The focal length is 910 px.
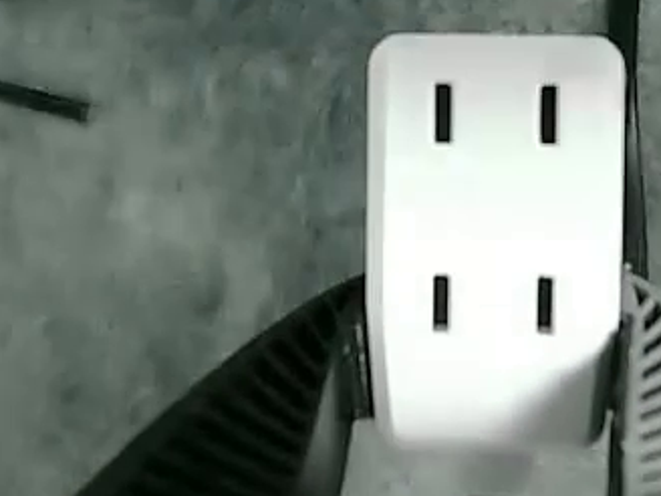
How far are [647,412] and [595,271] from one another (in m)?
0.02

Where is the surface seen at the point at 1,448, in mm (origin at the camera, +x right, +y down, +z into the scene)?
(-83, 51, 251)

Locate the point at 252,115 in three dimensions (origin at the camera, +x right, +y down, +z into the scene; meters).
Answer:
(-0.017, -0.029, 0.199)

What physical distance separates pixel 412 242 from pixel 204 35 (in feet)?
0.31

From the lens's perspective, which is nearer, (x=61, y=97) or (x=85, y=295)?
(x=61, y=97)

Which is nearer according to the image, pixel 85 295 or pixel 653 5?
pixel 653 5

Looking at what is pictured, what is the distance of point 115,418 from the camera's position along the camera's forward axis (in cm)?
23.9

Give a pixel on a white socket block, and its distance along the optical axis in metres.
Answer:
(494, 236), 0.116 metres

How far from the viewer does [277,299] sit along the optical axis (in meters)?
0.22

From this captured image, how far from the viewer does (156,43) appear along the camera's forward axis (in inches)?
7.71

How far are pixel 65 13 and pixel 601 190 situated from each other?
0.13 metres

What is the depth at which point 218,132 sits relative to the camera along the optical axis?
0.20 metres

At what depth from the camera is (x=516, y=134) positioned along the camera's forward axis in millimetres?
113

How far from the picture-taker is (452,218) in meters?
0.12

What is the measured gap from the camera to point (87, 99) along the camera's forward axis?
8.04 inches

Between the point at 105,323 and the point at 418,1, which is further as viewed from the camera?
the point at 105,323

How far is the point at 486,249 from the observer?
0.382ft

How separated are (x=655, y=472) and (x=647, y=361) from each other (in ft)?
0.07
